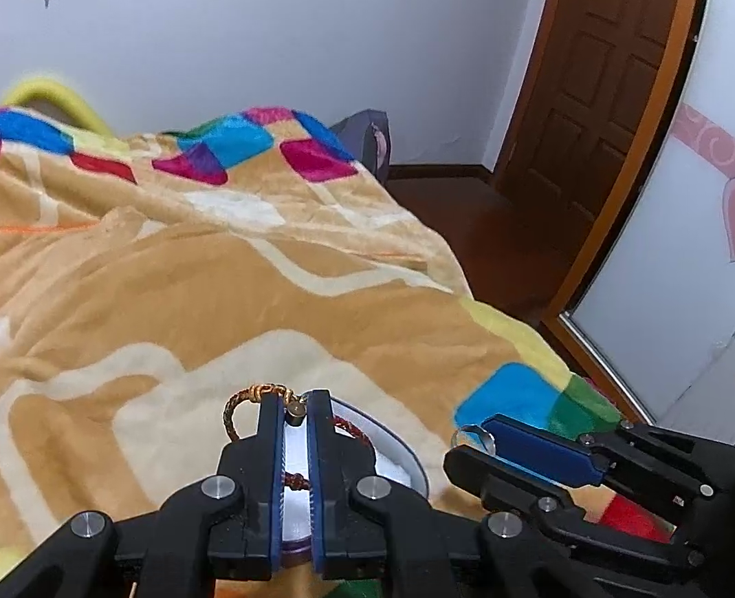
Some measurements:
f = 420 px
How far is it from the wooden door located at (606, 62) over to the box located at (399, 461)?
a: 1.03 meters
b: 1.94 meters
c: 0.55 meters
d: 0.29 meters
b
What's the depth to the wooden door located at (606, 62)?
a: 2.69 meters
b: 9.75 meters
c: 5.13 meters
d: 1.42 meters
d
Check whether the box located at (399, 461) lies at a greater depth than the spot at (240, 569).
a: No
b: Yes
b
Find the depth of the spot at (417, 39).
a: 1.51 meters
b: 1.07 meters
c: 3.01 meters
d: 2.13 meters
a
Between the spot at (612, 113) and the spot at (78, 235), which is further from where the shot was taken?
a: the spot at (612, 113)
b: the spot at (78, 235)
a
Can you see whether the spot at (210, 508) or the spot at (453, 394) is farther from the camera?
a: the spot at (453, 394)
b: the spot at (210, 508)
a
